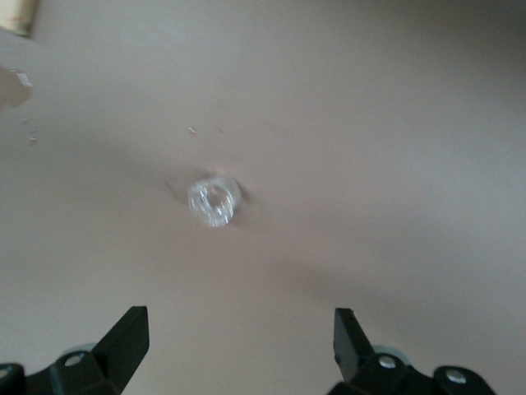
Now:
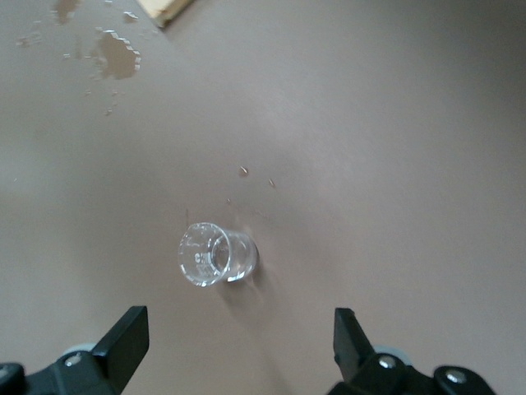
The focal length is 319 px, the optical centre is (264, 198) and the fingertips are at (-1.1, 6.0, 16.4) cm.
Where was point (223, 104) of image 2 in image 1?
[139, 84]
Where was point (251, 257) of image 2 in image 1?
[236, 188]
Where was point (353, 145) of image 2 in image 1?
[262, 73]
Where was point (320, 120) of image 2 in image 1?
[228, 64]
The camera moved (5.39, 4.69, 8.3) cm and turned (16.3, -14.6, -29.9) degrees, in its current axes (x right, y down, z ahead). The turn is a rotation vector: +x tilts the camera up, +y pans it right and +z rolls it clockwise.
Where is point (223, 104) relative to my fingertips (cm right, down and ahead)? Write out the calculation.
Same point in image 1: (139, 84)
Lens distortion: small
Corrected for the turn = (139, 84) rotated by (-16.3, 14.6, 29.9) degrees = (271, 157)
Disparity in y = 157 - 104 = 53 px
Pixels from centre = 157 - 198 = -41 px
Depth = (focal length · move down - pixels from centre · move ahead) / disparity = (319 · 4.69 - (-41) · 8.3) / 53 = (1496.11 - (-340.3)) / 53 = 1836.41 / 53 = 34.6 cm
Right of the camera ≈ -4.6 cm
Down from the camera ≈ -10.3 cm
From the fingertips = (right, down, depth) - fingertips = (-4.6, -10.3, 34.6) - (-1.1, 6.0, 16.4) = (-3.5, -16.3, 18.2) cm
Between the fingers? no
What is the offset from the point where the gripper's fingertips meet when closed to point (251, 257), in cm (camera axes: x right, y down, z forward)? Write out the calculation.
Same point in image 1: (236, 188)
Lens distortion: small
Corrected for the turn = (236, 188) rotated by (-16.3, 14.6, 29.9) degrees = (300, 285)
Disparity in x = 300 - 251 = 49 px
Pixels from centre = 300 - 264 = 36 px
Depth = (focal length · move right - pixels from centre · move ahead) / disparity = (319 · 5.39 - 36 · 8.3) / 49 = (1719.41 - 298.8) / 49 = 1420.61 / 49 = 29.0 cm
Right of the camera = (x - centre x) · depth / focal length = (251 - 264) · 29.0 / 319 = -1.2 cm
Down from the camera = (y - centre y) · depth / focal length = (257 - 198) · 29.0 / 319 = 5.4 cm
From the fingertips = (right, down, depth) - fingertips = (-1.2, 5.4, 29.0) - (-1.1, 6.0, 16.4) = (-0.1, -0.6, 12.6) cm
Between the fingers? no
